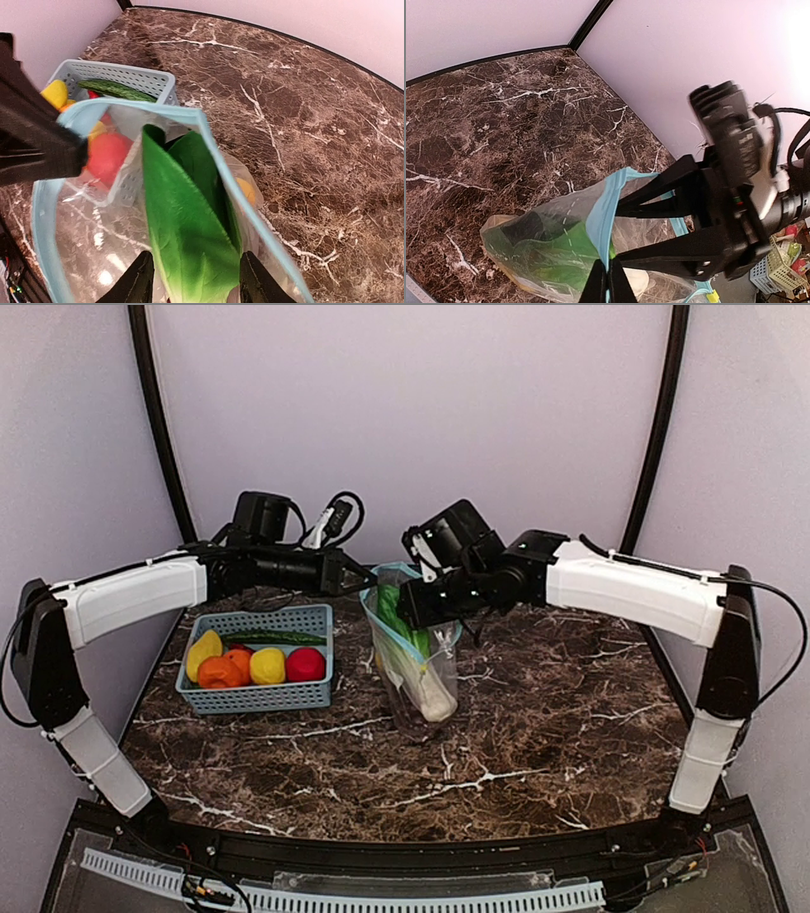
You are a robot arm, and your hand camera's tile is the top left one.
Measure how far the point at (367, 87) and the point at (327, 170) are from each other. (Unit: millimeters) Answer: Straight line: 207 mm.
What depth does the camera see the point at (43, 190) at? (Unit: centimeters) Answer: 8.2 cm, roughly.
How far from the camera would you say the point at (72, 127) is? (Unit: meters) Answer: Roughly 0.070 m.
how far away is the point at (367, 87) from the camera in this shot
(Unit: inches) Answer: Maybe 12.5 in.
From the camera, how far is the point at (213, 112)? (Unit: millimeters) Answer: 358 mm or so.
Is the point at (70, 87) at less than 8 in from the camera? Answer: No.
